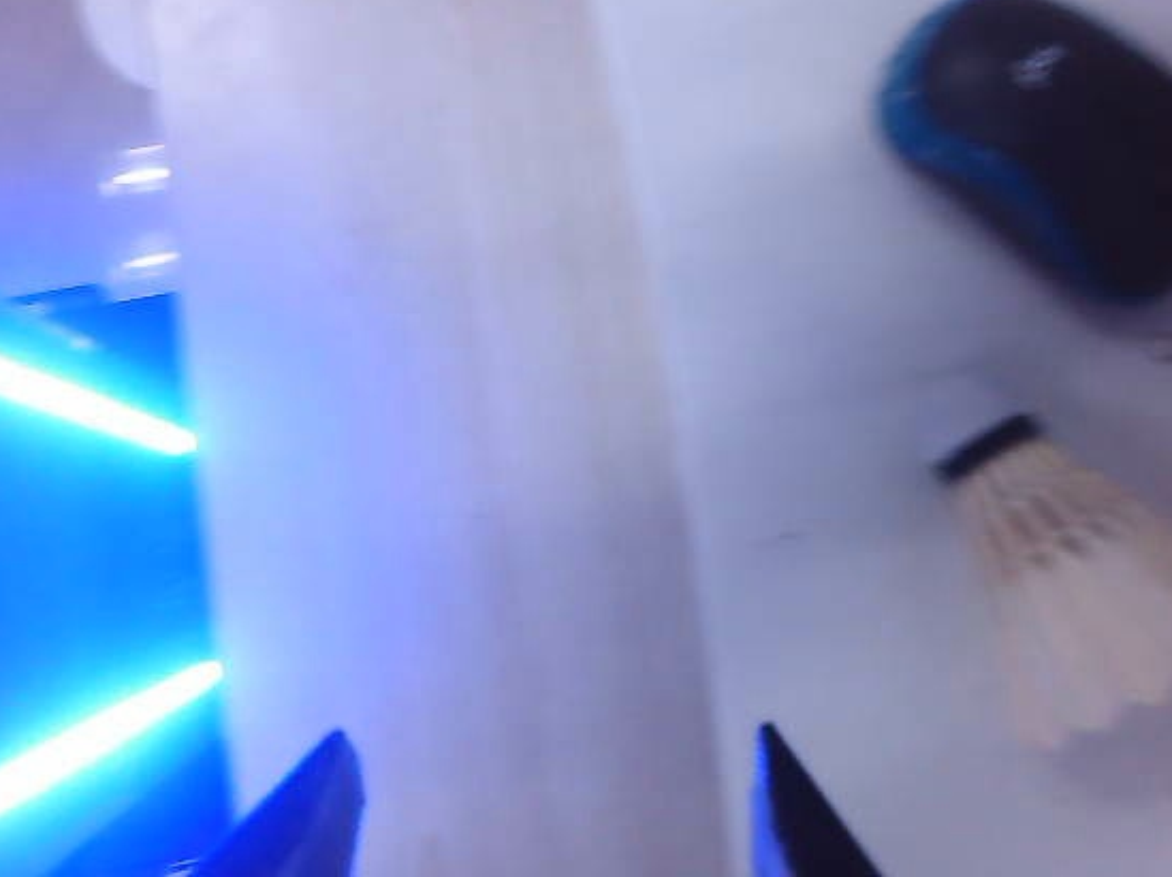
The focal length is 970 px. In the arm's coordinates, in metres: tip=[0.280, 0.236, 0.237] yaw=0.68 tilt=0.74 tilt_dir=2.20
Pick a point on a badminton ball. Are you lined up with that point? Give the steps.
Badminton ball: at (1077, 547)
Going straight down, the gripper lands at: (598, 603)
Error right in the picture ≈ 0.112 m
Error up in the picture ≈ 0.021 m
Picture right, in the arm's axes = (cos(yaw), sin(yaw)) = (cos(0.68), sin(0.68)) = (0.778, 0.629)
Picture up, in the arm's axes = (-sin(yaw), cos(yaw)) = (-0.629, 0.778)
Move = error right * picture right + error up * picture up = 0.112 * (0.778, 0.629) + 0.021 * (-0.629, 0.778) = (0.074, 0.087) m
Target = tip + move = (0.280, 0.236) + (0.074, 0.087) = (0.354, 0.323) m
Distance to move = sqrt(0.074^2 + 0.087^2) = 0.114 m
Lined up (within 0.02 m)? 0.114 >= 0.02, so no
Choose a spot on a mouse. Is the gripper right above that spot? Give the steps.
Mouse: at (1057, 129)
Going straight down, the gripper lands at: (598, 603)
Error right in the picture ≈ 0.109 m
Error up in the picture ≈ 0.121 m
Picture right, in the arm's axes = (cos(yaw), sin(yaw)) = (cos(0.68), sin(0.68)) = (0.778, 0.629)
Picture up, in the arm's axes = (-sin(yaw), cos(yaw)) = (-0.629, 0.778)
Move = error right * picture right + error up * picture up = 0.109 * (0.778, 0.629) + 0.121 * (-0.629, 0.778) = (0.009, 0.163) m
Target = tip + move = (0.280, 0.236) + (0.009, 0.163) = (0.289, 0.399) m
Distance to move = sqrt(0.009^2 + 0.163^2) = 0.163 m
Lined up (within 0.02 m)? 0.163 >= 0.02, so no
